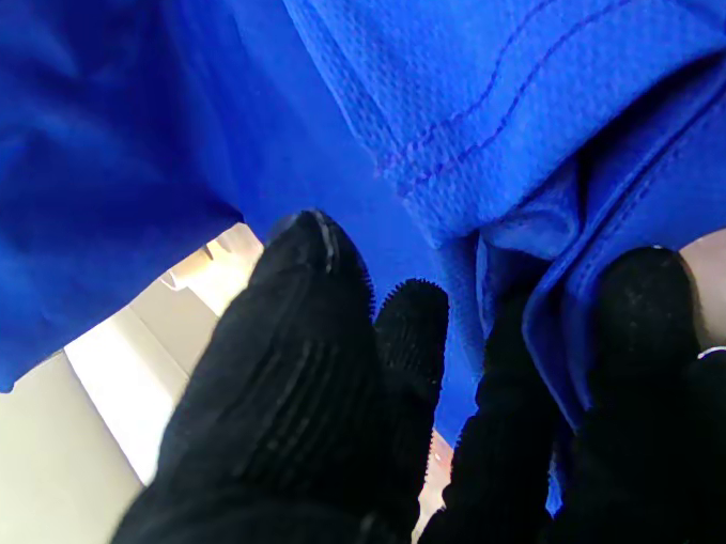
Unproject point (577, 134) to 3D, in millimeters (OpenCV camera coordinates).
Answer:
(34, -21, 89)

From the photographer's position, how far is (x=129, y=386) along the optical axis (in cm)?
54.4

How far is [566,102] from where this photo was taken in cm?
8.9

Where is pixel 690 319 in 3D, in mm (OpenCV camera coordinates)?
(60, 9, 102)

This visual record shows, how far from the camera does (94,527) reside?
18.50 inches

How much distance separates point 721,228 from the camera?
3.70 inches

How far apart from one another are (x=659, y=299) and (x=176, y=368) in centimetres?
52.1

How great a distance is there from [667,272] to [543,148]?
0.03m

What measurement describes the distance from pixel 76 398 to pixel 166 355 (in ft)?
0.28

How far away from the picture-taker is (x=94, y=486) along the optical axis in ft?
1.63

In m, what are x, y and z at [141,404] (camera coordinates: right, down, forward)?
(-0.193, 0.118, 0.530)

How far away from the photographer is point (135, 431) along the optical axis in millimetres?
521

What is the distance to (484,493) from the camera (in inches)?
4.51

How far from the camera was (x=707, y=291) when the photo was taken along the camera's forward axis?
109 millimetres

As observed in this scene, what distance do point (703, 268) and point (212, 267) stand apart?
593mm

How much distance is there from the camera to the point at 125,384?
54.8cm
